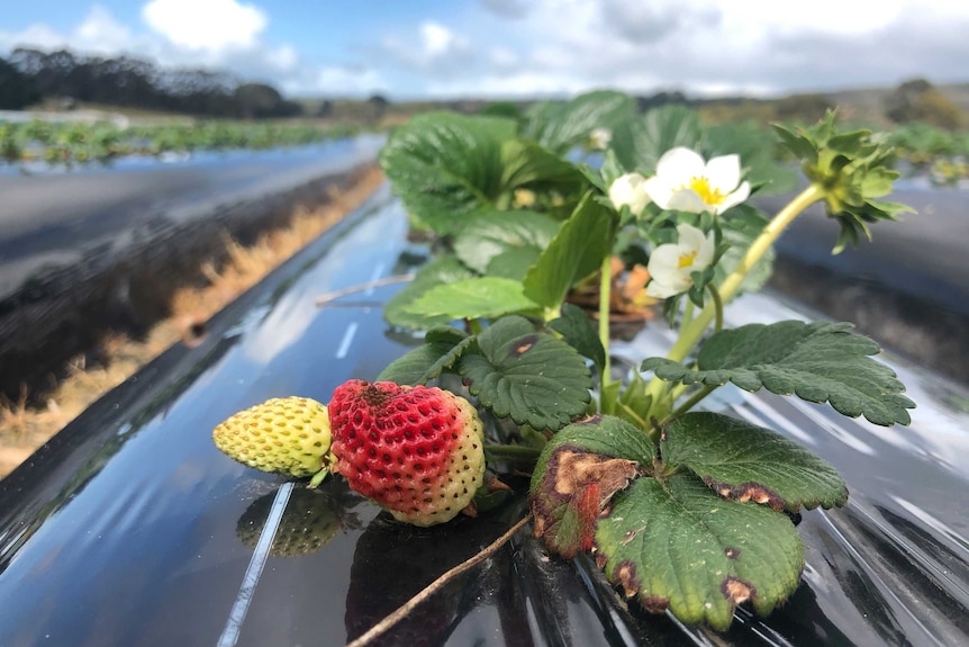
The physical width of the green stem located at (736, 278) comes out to 0.5 centimetres.
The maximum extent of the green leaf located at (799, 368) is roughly 6.2 centimetres.
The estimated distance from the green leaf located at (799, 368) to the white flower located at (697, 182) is 6.7 centimetres.
